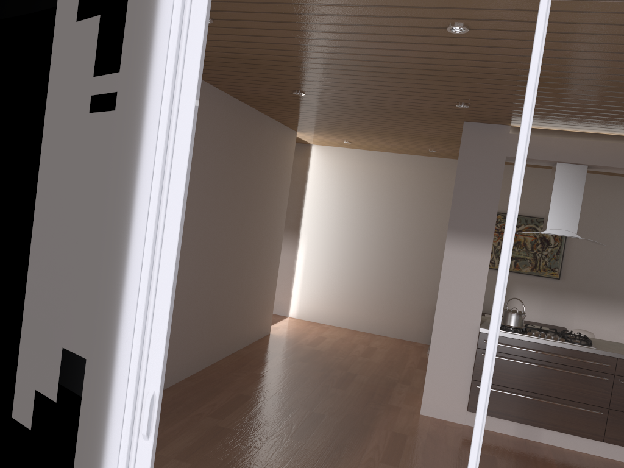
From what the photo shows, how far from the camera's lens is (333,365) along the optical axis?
6143mm

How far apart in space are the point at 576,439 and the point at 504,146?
259 centimetres

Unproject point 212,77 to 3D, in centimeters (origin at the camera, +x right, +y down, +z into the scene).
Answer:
(-81, -128, 441)

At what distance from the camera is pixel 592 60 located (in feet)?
9.08

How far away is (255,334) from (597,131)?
4324 millimetres

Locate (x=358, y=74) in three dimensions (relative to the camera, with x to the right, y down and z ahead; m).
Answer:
(0.31, -1.09, 3.70)

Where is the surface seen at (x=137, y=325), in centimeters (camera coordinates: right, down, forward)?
(-60, 31, 184)

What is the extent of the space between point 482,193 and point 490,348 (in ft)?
11.4

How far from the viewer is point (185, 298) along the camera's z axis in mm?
4862

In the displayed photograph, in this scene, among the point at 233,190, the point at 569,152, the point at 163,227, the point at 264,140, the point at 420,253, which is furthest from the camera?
the point at 420,253

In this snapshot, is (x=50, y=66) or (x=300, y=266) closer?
(x=50, y=66)

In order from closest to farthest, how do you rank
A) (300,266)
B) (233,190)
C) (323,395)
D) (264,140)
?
(323,395) → (233,190) → (264,140) → (300,266)

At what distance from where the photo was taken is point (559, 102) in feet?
12.1

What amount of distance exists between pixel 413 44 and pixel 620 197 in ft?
18.1

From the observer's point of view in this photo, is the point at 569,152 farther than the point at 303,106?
No

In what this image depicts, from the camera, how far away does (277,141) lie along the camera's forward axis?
6.47 meters

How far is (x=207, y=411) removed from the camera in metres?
4.39

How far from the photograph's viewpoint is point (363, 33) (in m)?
2.83

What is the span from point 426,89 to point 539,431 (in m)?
3.10

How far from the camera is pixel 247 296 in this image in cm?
628

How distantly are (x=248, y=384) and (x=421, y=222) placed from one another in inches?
150

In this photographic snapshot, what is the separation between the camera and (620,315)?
7.14 metres

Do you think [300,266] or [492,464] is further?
[300,266]
